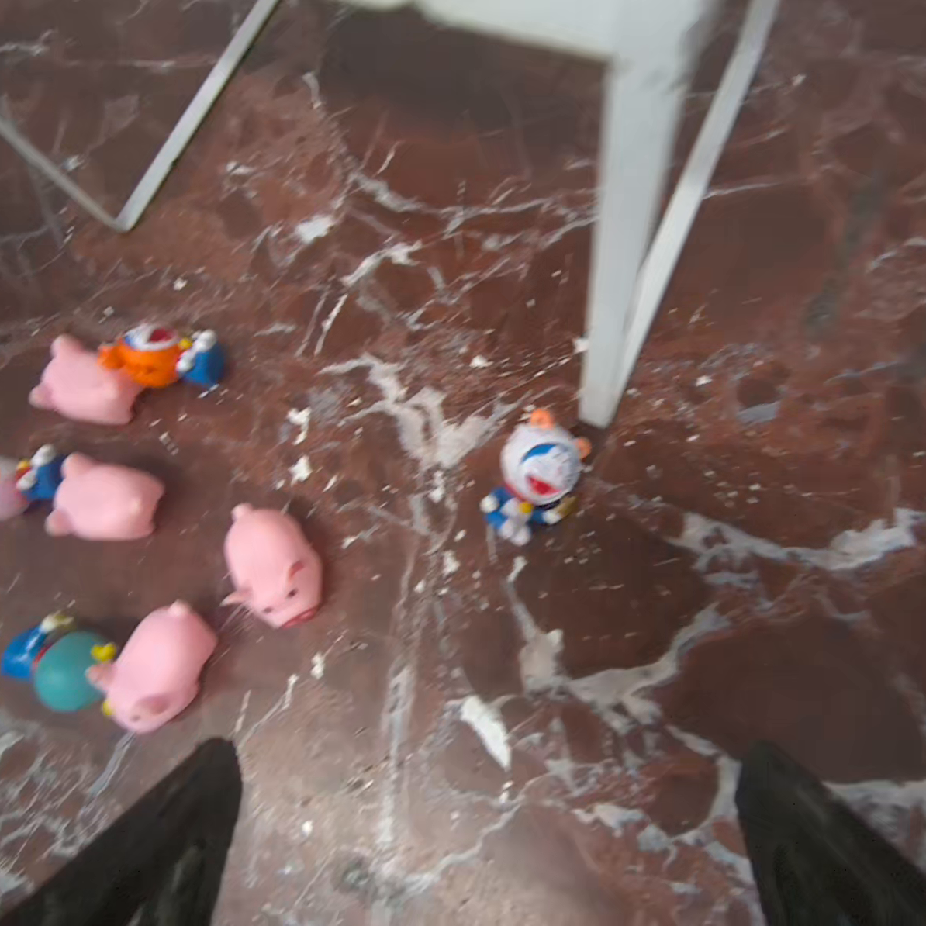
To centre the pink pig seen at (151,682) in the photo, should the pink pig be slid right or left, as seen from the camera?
right
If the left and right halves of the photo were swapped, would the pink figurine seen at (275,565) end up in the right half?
yes
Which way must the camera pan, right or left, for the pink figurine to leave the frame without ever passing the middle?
right
